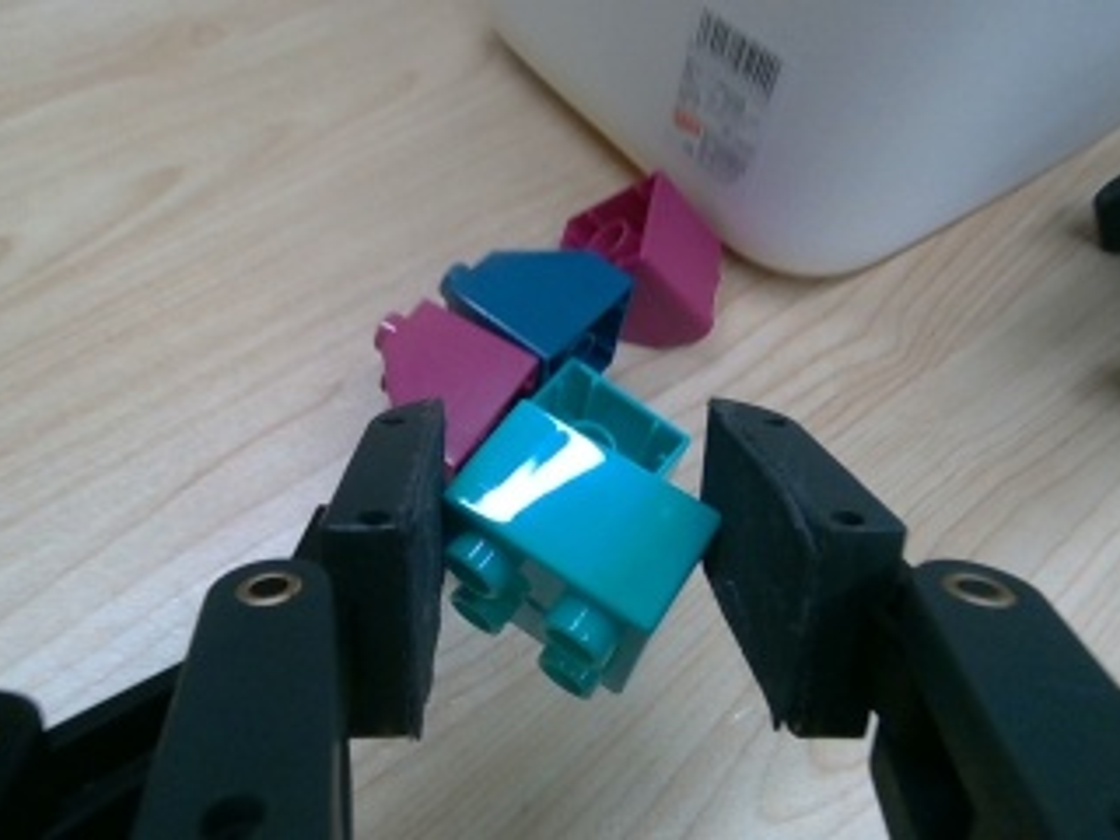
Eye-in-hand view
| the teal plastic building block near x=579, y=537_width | 0.026 m |
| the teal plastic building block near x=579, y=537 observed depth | 0.081 m |
